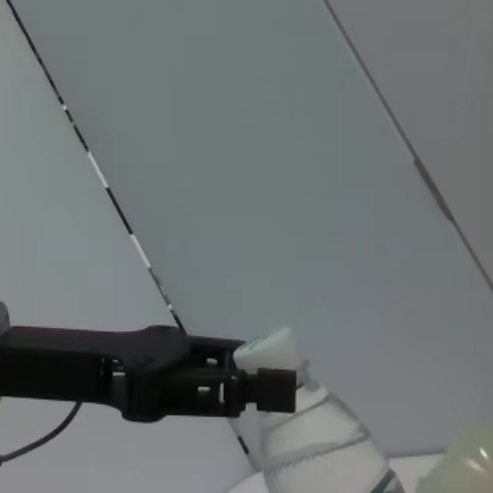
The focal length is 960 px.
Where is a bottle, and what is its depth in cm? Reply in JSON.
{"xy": [317, 449], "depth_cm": 43.6}
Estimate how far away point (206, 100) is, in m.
0.820
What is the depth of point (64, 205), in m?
0.977
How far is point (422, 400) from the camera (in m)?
0.739
